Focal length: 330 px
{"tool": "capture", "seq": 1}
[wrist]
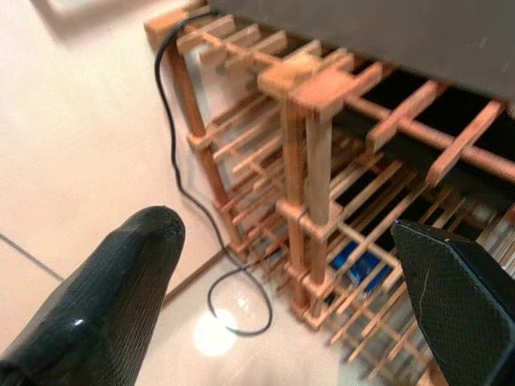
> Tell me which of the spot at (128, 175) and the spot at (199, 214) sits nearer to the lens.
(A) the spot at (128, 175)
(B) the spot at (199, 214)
(A)
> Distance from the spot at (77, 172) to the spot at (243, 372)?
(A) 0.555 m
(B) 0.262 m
(A)
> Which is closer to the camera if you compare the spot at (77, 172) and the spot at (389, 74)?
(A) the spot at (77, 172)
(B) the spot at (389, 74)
(B)
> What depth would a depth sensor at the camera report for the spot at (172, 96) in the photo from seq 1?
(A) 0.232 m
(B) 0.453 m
(B)
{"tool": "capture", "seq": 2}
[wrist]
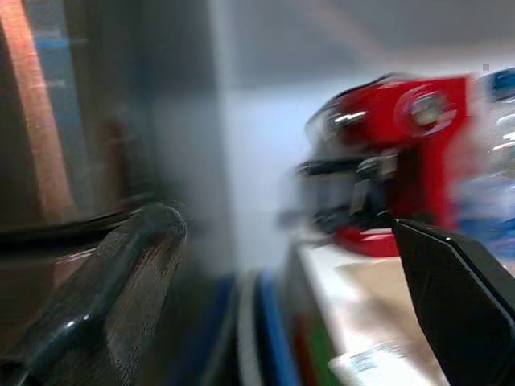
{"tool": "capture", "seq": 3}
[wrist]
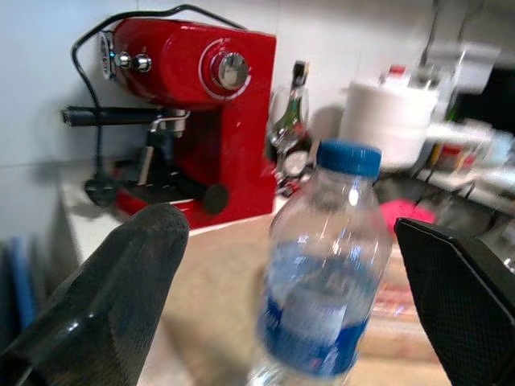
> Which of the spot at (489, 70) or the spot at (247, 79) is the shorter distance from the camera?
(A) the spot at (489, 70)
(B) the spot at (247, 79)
(B)
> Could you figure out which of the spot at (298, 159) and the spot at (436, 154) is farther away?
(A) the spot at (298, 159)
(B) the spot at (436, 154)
(B)
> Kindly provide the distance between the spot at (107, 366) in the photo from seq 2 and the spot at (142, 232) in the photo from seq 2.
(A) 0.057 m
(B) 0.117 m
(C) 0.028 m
(C)
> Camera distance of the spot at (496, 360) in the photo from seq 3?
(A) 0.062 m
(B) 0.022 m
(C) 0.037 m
(A)
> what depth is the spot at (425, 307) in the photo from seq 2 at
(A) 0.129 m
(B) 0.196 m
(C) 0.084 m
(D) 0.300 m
(C)
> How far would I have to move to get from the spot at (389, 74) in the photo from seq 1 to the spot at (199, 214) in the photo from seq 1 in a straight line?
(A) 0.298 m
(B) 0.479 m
(B)
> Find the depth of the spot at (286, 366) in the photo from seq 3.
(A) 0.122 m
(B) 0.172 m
(B)
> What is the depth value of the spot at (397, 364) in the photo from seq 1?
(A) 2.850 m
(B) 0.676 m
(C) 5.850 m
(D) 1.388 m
(B)
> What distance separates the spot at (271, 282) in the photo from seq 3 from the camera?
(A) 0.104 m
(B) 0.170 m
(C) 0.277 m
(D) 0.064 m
(B)
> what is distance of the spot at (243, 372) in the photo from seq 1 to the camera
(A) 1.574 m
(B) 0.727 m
(B)
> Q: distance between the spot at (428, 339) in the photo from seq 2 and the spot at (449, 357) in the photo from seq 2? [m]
0.009 m.
